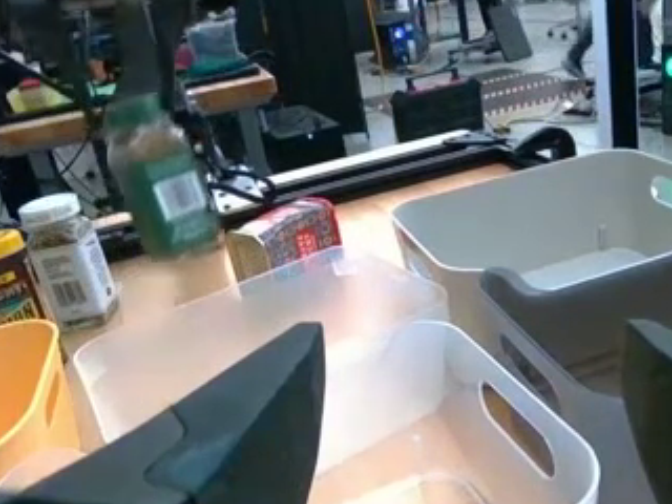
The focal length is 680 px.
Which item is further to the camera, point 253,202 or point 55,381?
point 253,202

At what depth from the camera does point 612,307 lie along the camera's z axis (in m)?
0.368

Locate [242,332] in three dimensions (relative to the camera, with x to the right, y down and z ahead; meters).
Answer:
(-0.058, 0.051, 0.444)

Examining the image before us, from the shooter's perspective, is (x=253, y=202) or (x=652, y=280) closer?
(x=652, y=280)

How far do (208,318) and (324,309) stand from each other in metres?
0.074

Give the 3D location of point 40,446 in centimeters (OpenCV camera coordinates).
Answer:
(-13.6, 9.0, 33.4)

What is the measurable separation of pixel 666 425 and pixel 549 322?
0.279m

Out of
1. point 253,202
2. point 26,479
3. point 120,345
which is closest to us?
point 26,479

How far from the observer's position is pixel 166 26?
448 mm

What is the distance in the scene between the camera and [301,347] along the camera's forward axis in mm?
94

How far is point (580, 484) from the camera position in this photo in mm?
231

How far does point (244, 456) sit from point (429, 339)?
0.315 metres

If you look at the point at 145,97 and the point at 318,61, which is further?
the point at 318,61

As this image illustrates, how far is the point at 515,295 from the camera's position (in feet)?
1.149

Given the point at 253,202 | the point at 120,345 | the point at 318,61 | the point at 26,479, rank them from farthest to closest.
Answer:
the point at 318,61 → the point at 253,202 → the point at 120,345 → the point at 26,479

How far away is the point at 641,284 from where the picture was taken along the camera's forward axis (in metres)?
0.368

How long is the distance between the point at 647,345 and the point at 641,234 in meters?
0.453

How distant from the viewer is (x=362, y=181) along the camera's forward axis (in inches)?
34.88

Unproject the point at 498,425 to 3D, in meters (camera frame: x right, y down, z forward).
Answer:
(0.075, 0.079, 0.306)

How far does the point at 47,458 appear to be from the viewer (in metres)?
0.322

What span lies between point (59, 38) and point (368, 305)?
25.3cm

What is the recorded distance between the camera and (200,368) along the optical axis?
17.24 inches
